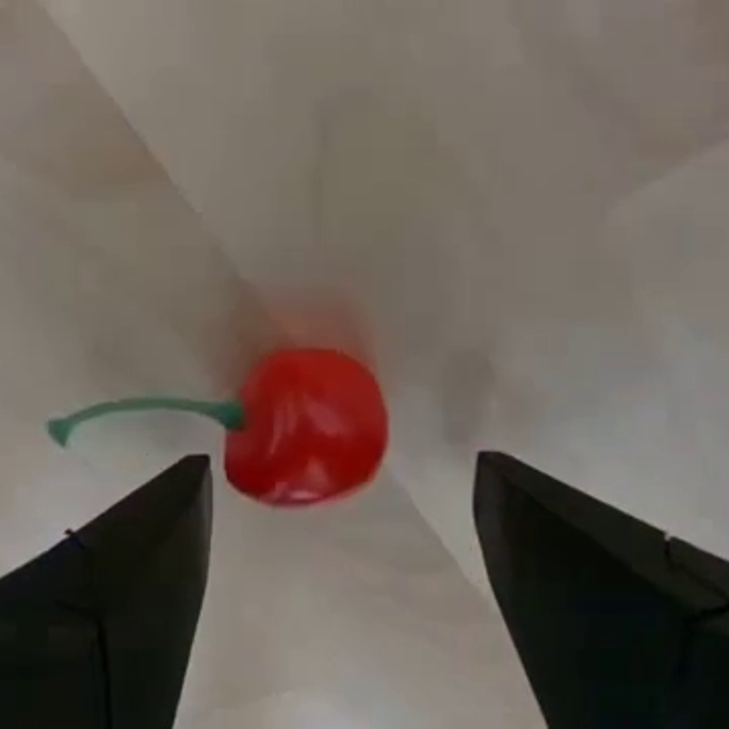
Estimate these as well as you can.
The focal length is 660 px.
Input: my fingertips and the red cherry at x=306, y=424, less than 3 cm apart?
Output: yes
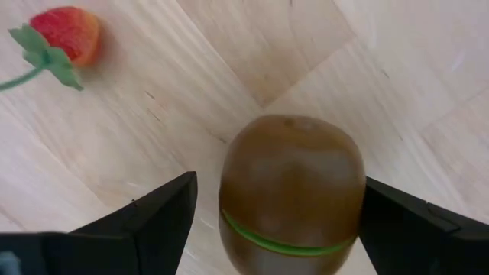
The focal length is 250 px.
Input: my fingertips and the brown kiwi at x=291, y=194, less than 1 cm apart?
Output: no
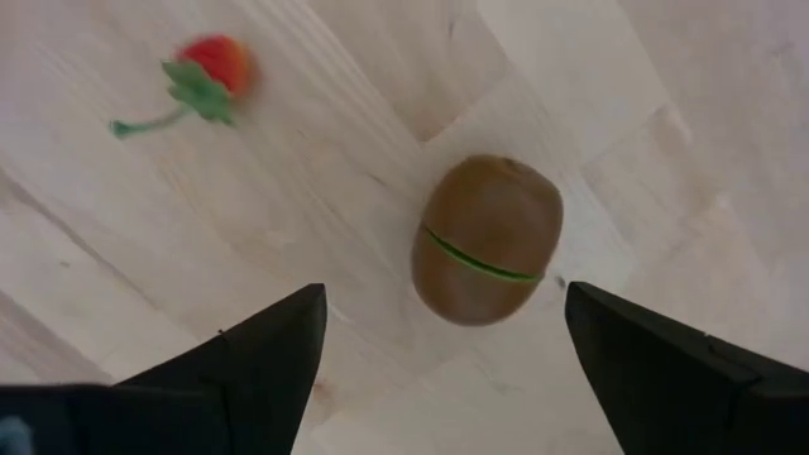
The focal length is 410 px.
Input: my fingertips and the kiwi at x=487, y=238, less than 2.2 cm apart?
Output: no
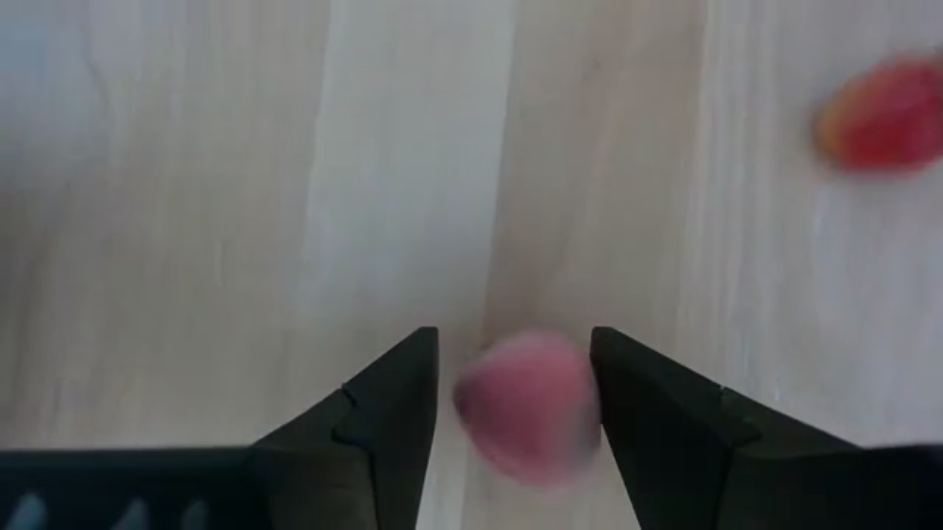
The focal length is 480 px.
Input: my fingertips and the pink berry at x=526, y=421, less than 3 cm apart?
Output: yes
